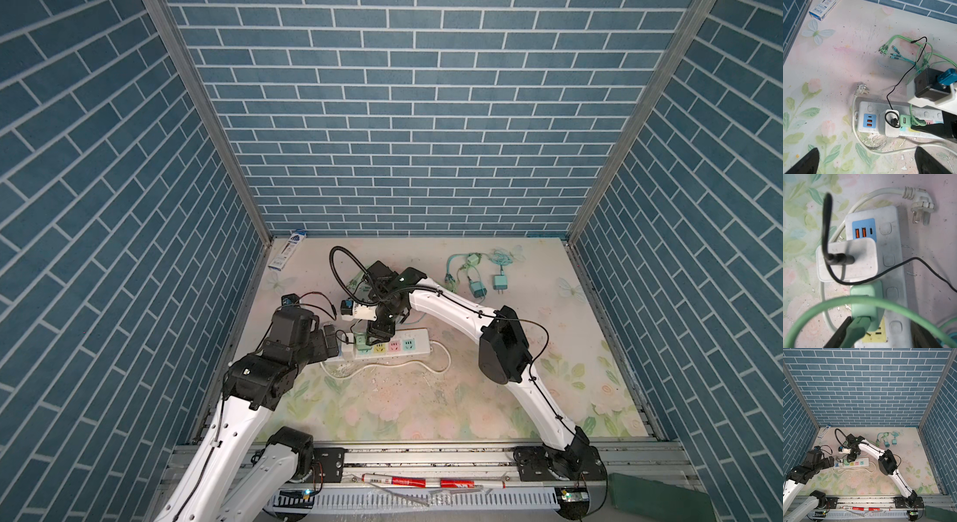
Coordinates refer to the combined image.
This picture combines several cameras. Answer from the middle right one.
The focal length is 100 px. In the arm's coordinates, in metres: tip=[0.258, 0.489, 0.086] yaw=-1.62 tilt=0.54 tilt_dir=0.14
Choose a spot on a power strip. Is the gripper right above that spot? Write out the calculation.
Power strip: pixel (890, 246)
Going straight down, the gripper lands at: (879, 321)
Offset right in the picture ≈ 0.011 m
Offset up in the picture ≈ 0.077 m
Picture right, in the arm's axes = (cos(yaw), sin(yaw)) = (cos(-1.62), sin(-1.62)) = (-0.049, -0.999)
Picture up, in the arm's axes = (-sin(yaw), cos(yaw)) = (0.999, -0.049)
Move = offset right × picture right + offset up × picture up = 0.011 × (-0.049, -0.999) + 0.077 × (0.999, -0.049) = (0.076, -0.015) m
Target = tip + move = (0.258, 0.489) + (0.076, -0.015) = (0.334, 0.474) m
Length of the move = √(0.076² + (-0.015)²) = 0.077 m
Lined up (within 0.02 m)? 0.077 ≥ 0.02, so no
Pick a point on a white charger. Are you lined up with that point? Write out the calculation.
White charger: pixel (859, 258)
Going straight down, the gripper lands at: (879, 321)
Offset right in the picture ≈ -0.015 m
Offset up in the picture ≈ 0.054 m
Picture right, in the arm's axes = (cos(yaw), sin(yaw)) = (cos(-1.62), sin(-1.62)) = (-0.049, -0.999)
Picture up, in the arm's axes = (-sin(yaw), cos(yaw)) = (0.999, -0.049)
Move = offset right × picture right + offset up × picture up = -0.015 × (-0.049, -0.999) + 0.054 × (0.999, -0.049) = (0.055, 0.012) m
Target = tip + move = (0.258, 0.489) + (0.055, 0.012) = (0.313, 0.501) m
Length of the move = √(0.055² + 0.012²) = 0.056 m
Lined up (within 0.02 m)? 0.056 ≥ 0.02, so no
